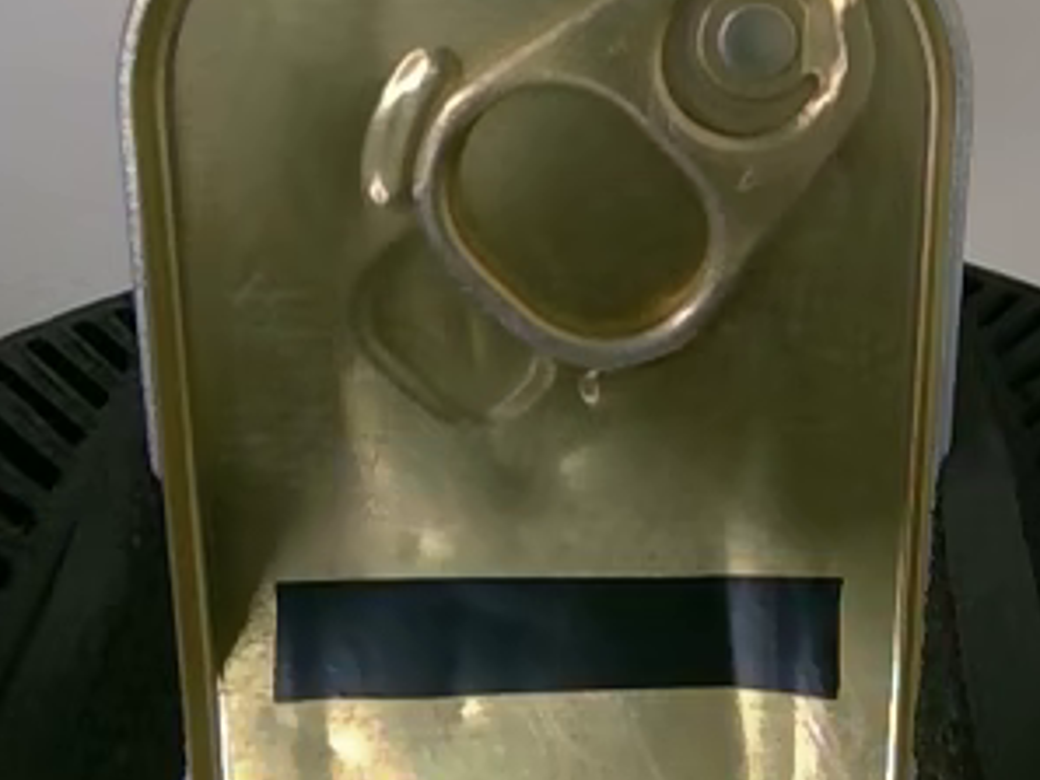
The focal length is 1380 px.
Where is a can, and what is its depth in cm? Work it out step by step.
Position in the image: (548, 141)
Opposite edges: (152, 440), (943, 440)
Apparent span = 943 - 152 = 791 px
Real span ≈ 5.3 cm
Depth = focal length * real span / apparent span = 1380 * 5.3 / 791 = 9.2 cm
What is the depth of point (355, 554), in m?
0.093
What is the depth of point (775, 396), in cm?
9.3
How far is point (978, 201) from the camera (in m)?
0.221
